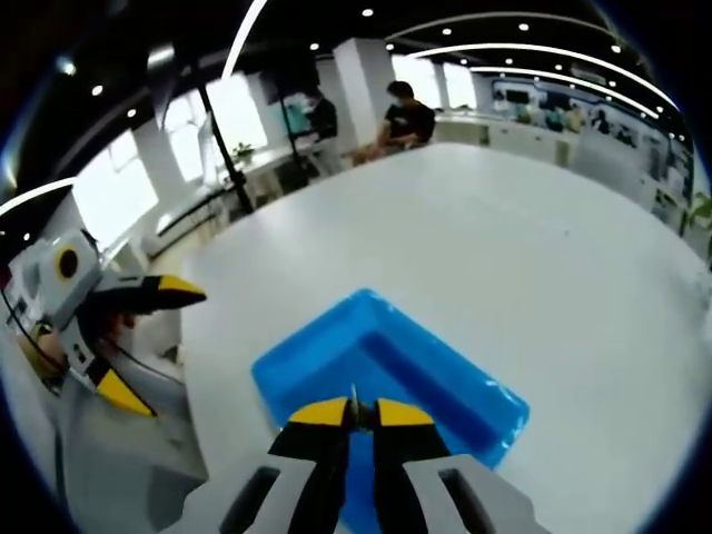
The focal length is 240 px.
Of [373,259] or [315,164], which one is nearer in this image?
[373,259]

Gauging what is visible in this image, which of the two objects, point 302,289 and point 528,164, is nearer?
point 302,289

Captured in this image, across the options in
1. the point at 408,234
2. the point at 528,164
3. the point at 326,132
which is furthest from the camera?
the point at 326,132

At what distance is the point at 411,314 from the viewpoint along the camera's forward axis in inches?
9.70

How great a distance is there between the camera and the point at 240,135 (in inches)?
109.77

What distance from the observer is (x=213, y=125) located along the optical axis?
0.520 m

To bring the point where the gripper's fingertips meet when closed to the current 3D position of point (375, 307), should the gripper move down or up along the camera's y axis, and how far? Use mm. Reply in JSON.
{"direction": "up", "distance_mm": 42}

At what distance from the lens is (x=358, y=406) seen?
10.7 centimetres

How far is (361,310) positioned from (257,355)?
134 mm

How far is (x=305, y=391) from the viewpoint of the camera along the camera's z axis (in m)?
0.198

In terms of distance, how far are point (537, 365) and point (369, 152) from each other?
2.060 metres

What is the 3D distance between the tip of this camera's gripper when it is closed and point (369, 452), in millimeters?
70

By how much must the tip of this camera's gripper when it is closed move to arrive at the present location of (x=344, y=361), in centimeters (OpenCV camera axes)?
(-1.9, 1.0, 9.0)

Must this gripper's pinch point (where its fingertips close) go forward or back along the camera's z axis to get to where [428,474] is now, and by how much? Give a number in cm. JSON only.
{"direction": "back", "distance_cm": 8.0}

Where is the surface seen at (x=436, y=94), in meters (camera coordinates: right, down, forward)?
(1.624, -4.031, 3.564)

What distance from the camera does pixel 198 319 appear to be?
1.027 feet

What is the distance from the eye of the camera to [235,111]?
251.5cm

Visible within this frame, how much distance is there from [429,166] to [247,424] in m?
0.750

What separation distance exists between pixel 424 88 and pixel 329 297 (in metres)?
5.206

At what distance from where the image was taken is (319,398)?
190mm

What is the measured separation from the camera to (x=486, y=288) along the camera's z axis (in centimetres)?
24.7

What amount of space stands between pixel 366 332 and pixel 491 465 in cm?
16.3

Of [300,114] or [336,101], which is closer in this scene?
[300,114]

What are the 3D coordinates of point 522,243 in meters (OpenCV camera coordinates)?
(0.246, -0.063, 0.292)

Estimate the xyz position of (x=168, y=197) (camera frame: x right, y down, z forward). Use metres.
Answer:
(-2.972, -1.362, 2.583)

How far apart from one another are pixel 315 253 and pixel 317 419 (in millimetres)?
319

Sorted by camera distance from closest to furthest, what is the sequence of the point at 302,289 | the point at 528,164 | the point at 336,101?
the point at 302,289 < the point at 528,164 < the point at 336,101
